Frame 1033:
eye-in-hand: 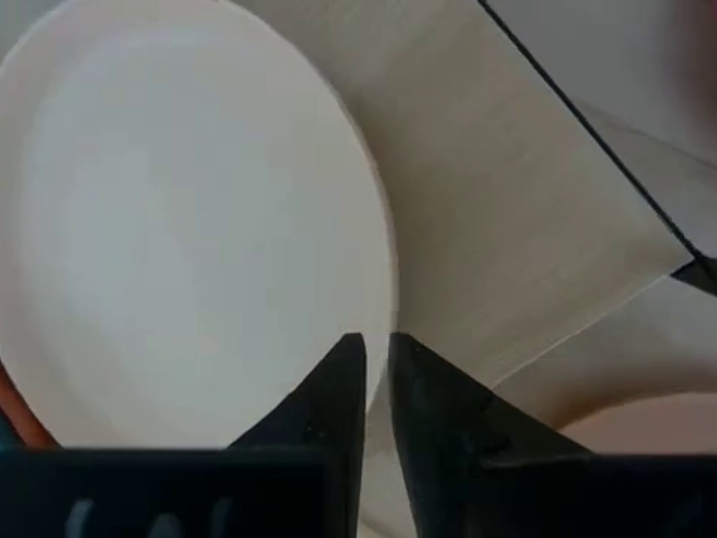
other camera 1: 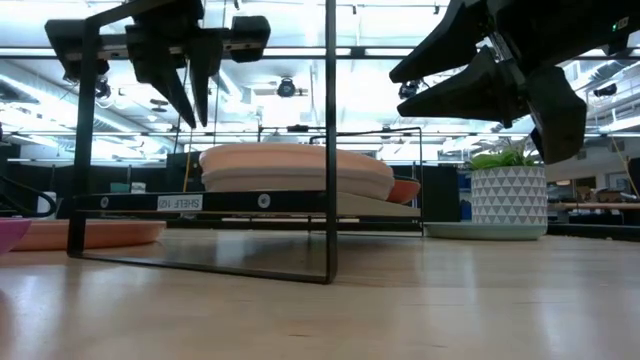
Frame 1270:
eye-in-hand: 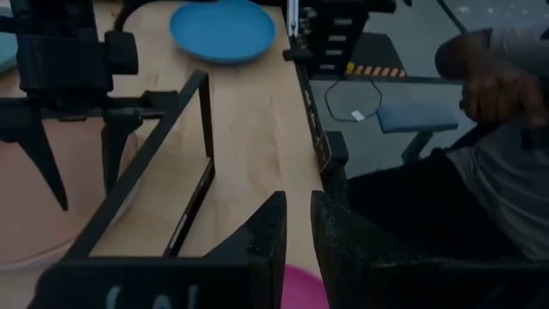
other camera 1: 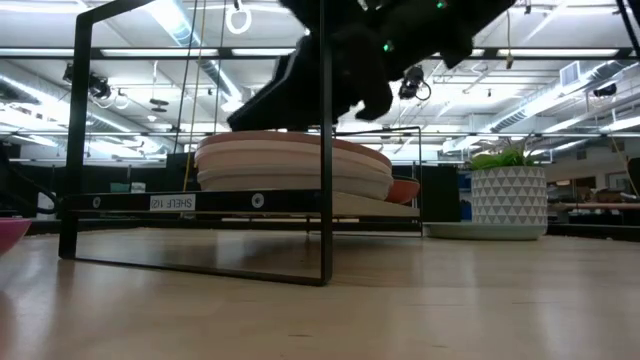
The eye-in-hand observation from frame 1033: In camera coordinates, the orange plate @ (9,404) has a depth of 19.8 centimetres.
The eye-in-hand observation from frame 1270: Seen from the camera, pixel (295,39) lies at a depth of 58.8 centimetres.
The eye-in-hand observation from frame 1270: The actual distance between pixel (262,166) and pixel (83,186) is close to 21.8 centimetres.
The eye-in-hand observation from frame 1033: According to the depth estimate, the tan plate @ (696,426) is 19.3 centimetres from the camera.
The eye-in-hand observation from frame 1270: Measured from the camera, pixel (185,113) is 43.6 centimetres away.
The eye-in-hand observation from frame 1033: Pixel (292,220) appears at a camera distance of 17.2 centimetres.
